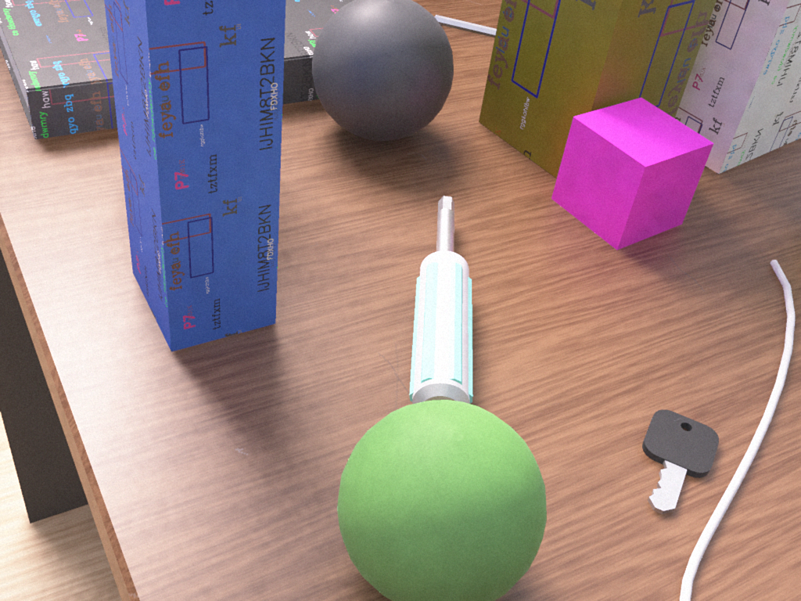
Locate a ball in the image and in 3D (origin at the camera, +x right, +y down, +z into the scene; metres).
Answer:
(382, 68), at (-0.008, -0.101, 0.392)

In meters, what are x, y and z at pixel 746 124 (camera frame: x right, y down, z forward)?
(0.168, -0.085, 0.438)

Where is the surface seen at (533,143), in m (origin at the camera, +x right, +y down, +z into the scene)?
(0.064, -0.076, 0.435)

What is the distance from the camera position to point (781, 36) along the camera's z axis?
1.335ft

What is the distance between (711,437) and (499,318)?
0.089 metres

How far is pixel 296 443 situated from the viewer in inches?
11.50

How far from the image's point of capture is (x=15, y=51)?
414 mm

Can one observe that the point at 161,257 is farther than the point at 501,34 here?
No

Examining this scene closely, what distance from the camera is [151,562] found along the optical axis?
0.254 meters

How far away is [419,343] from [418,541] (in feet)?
0.342

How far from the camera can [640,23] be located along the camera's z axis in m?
0.382

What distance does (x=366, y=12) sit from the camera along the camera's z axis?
1.302ft

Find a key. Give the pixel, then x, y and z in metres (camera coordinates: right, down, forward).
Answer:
(677, 455), at (0.093, 0.052, 0.303)

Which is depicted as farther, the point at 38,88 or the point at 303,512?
the point at 38,88

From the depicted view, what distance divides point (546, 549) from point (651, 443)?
0.196 feet

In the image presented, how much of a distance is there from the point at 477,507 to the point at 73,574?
1.029 meters

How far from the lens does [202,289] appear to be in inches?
11.98

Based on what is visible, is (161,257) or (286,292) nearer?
(161,257)

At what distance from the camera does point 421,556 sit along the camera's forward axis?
21.9cm
